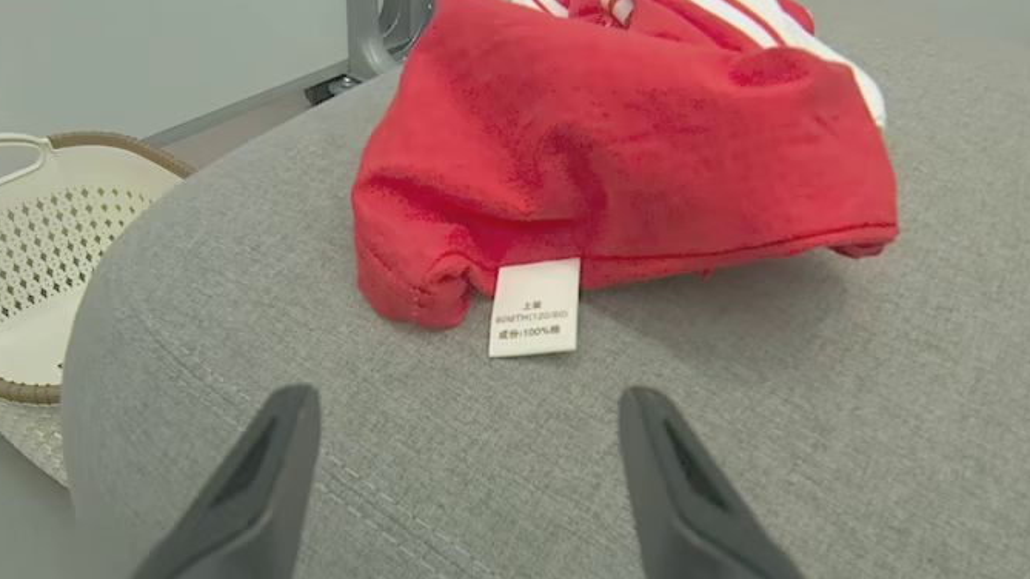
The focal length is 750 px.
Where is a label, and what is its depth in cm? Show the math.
Position in the image: (538, 291)
Opposite edges: (535, 264), (535, 353)
Apparent size = 353 − 264 = 89 px
Actual size ≈ 2.6 cm
Distance = focal length × actual size ÷ apparent size = 750 × 2.6 ÷ 89 = 21.9 cm
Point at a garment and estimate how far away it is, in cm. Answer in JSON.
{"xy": [633, 127], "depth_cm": 18.6}
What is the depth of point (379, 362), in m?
0.219
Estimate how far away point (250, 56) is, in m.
0.842
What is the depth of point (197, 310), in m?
0.235
